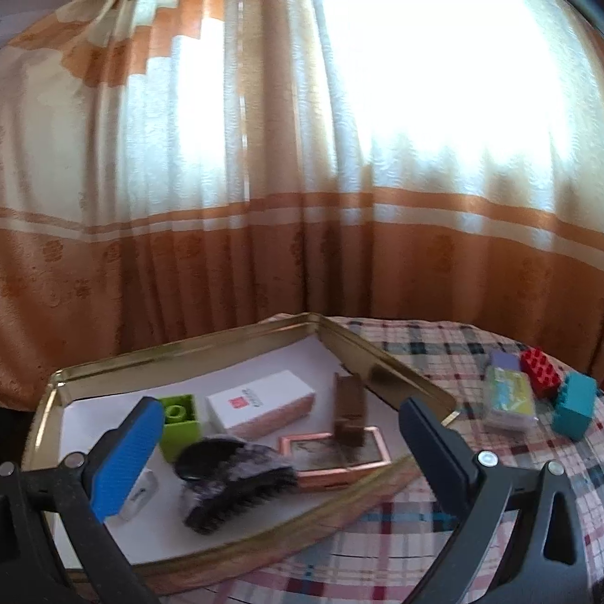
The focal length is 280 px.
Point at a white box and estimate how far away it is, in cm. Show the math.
Location: (253, 410)
Edge pixels: (213, 423), (313, 390)
Size in the image = sqrt((313 - 213)^2 + (423 - 390)^2) = 105 px
Real size: about 8.1 cm
Depth = focal length * real size / size in the image = 280 * 8.1 / 105 = 21.6 cm
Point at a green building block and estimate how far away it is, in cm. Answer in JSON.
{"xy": [181, 430], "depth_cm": 16.5}
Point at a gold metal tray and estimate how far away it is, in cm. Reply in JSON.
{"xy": [168, 364], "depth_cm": 25.8}
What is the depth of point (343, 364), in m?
0.288
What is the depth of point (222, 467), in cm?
14.1
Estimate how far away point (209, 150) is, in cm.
66.0
